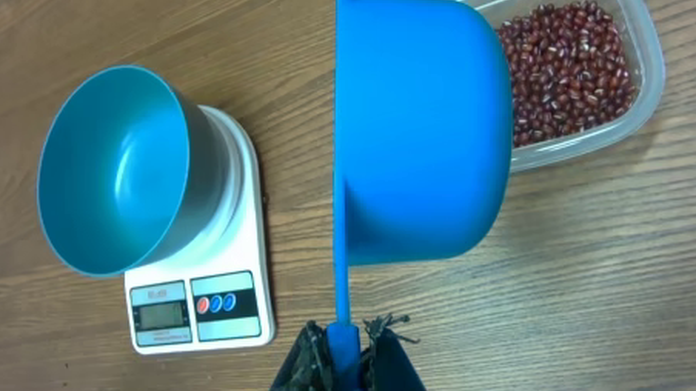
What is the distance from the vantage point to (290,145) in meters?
0.446

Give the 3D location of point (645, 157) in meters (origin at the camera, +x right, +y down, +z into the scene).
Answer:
(0.198, -0.025, 0.324)

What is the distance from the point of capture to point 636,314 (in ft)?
1.041

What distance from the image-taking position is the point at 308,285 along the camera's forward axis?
0.422 meters

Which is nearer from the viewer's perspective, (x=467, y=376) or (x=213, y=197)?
(x=467, y=376)

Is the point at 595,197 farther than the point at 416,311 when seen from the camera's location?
No

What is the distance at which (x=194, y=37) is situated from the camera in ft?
1.679

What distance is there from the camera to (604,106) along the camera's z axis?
29.5cm

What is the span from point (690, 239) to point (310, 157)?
286 millimetres

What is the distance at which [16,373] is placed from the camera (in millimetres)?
564

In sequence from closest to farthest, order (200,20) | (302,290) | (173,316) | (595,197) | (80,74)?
(595,197) < (302,290) < (173,316) < (200,20) < (80,74)

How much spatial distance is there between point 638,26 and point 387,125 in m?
0.246

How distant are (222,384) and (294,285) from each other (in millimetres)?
112

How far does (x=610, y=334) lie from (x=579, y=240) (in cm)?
6.3

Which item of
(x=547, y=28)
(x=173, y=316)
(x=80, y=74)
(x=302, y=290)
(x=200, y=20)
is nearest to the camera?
(x=547, y=28)

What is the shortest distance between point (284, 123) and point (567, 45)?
0.246 m

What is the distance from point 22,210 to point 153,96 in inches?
11.33

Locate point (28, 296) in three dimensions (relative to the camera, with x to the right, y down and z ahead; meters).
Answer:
(-0.357, 0.112, 0.572)

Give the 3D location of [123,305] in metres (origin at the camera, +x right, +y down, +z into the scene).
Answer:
(-0.222, 0.109, 0.507)

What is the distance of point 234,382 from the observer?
17.39 inches

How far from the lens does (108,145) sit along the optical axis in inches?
18.02

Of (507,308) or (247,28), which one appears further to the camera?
(247,28)

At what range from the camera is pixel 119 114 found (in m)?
0.441
